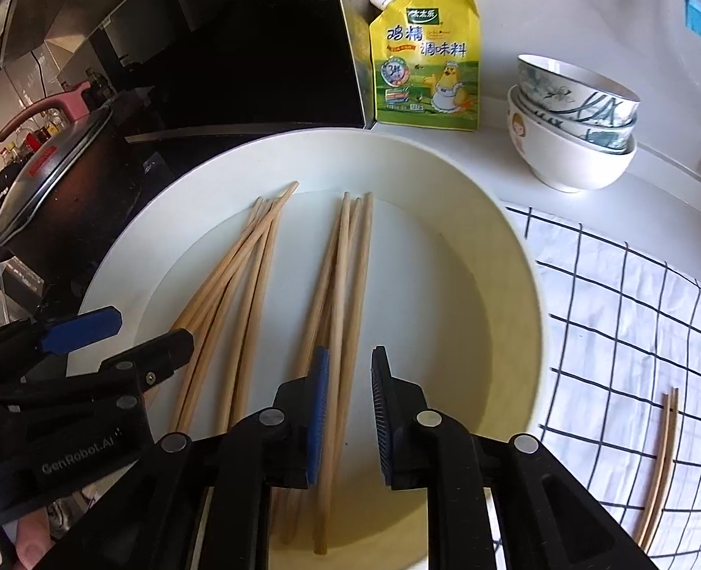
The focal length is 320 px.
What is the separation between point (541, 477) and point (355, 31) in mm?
365

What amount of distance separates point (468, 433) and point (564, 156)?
0.239 meters

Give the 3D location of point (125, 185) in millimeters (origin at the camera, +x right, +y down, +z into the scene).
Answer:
(-218, -97, 237)

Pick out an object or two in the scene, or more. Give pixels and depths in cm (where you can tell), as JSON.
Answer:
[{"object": "yellow seasoning pouch", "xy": [424, 60], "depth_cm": 27.8}, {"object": "checked cloth", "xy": [654, 321]}]

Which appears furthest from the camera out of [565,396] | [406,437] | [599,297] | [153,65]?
[153,65]

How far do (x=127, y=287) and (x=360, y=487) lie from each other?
0.223m

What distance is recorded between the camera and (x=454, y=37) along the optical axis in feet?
0.802

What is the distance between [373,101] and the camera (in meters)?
0.335

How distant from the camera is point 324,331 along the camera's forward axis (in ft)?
0.619

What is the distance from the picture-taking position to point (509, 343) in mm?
143

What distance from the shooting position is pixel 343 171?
0.231m

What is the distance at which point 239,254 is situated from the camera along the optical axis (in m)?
0.221

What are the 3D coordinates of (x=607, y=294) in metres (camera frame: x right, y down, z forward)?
(0.199, 0.007, 0.184)

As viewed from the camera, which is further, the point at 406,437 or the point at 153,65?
the point at 153,65

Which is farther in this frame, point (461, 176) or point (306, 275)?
point (306, 275)

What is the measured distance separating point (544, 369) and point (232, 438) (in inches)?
4.35

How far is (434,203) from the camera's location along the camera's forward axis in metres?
0.199

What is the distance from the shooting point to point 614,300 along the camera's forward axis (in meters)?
0.180
